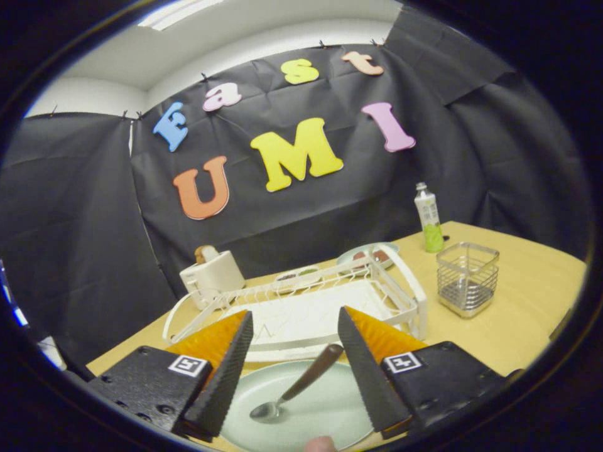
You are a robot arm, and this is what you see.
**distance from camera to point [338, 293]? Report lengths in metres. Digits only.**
0.43

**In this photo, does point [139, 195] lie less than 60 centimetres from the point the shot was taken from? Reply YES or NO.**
NO

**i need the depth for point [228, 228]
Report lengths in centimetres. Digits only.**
91

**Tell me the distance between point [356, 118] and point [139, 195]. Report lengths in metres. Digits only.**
1.27

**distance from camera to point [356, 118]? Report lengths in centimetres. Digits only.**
80

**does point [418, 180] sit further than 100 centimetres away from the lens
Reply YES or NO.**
NO

